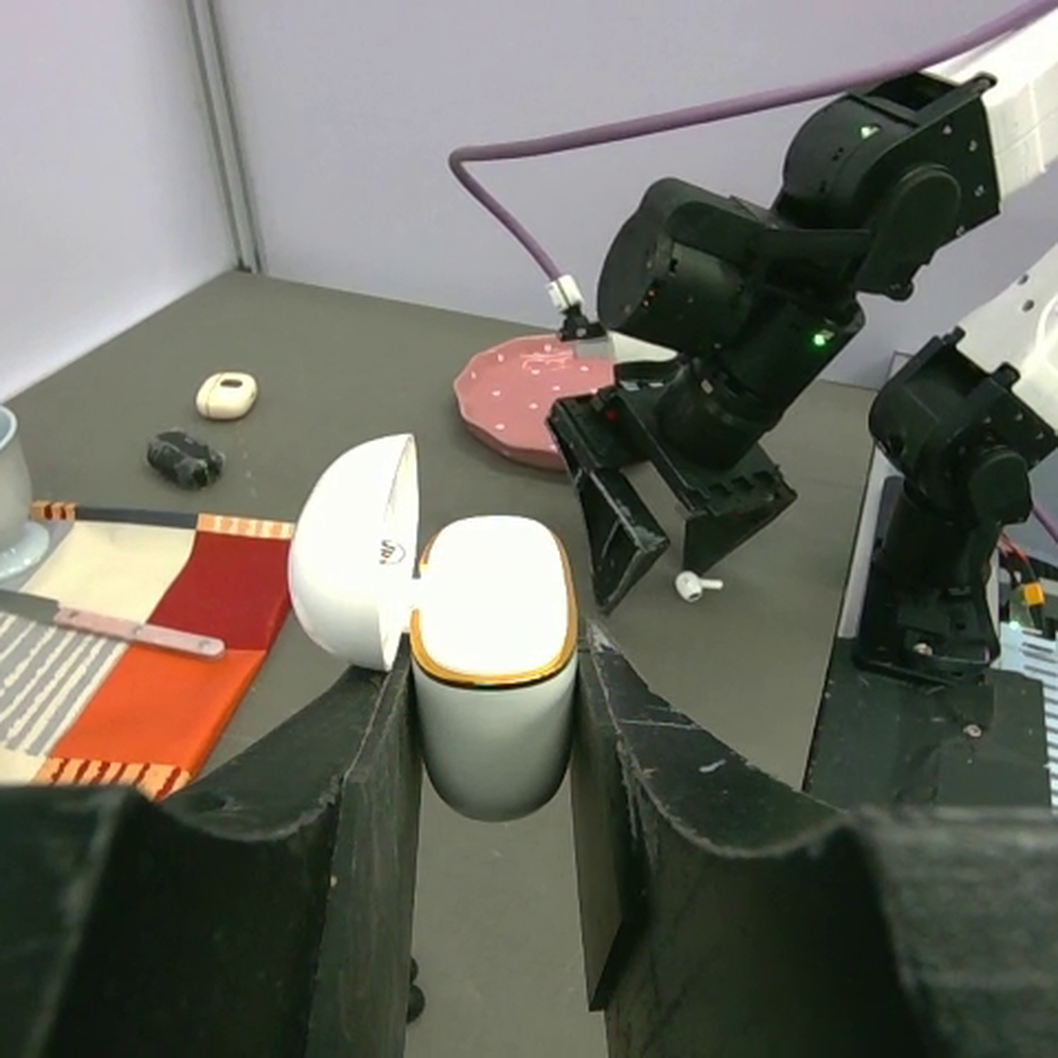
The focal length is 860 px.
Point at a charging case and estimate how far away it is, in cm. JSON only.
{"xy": [488, 607], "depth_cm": 11.9}
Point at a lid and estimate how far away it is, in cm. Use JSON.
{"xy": [355, 534], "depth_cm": 11.4}
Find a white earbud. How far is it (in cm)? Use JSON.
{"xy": [693, 585], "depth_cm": 54.5}
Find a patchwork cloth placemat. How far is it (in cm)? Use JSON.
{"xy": [51, 704], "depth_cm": 48.5}
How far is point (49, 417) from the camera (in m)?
0.736
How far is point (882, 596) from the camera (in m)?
0.533
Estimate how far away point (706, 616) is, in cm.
53.7
